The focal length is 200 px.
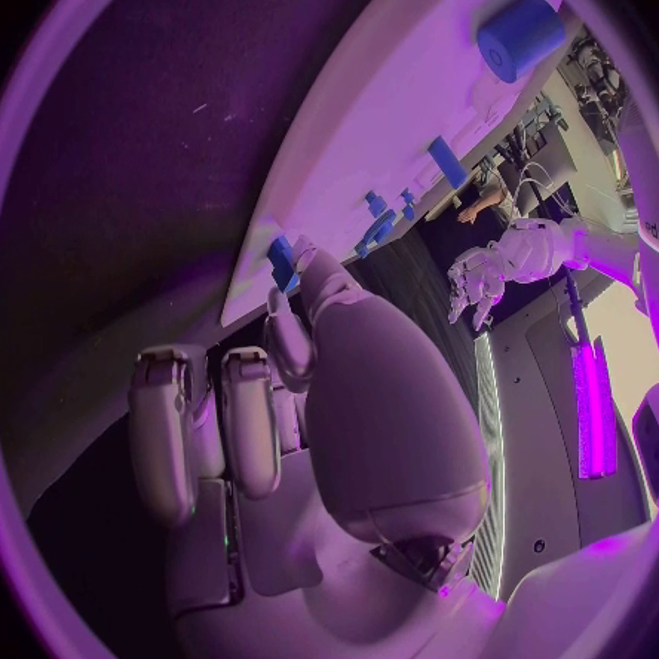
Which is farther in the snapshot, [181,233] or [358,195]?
[358,195]

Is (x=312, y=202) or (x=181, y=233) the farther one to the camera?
(x=312, y=202)

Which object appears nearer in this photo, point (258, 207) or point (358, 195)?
point (258, 207)

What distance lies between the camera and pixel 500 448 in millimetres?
1239

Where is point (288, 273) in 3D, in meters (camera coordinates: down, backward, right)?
(-0.028, -0.121, -0.025)

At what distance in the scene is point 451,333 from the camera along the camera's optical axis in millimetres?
1951

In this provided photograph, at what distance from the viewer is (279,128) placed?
6.9cm

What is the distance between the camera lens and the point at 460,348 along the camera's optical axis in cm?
203.8

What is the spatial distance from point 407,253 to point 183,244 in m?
2.070

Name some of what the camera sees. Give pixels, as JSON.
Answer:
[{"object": "thick blue cylinder", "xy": [521, 36]}]

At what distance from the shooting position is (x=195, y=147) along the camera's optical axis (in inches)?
1.96

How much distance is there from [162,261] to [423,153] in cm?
19.1

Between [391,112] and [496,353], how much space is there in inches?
132.04

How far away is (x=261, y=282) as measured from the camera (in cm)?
16.5

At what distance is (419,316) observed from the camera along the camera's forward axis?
135.8cm

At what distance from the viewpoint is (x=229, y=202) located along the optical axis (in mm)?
83

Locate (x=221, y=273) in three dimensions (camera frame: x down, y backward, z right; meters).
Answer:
(-0.030, -0.123, -0.073)

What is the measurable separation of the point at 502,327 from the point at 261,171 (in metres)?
3.979
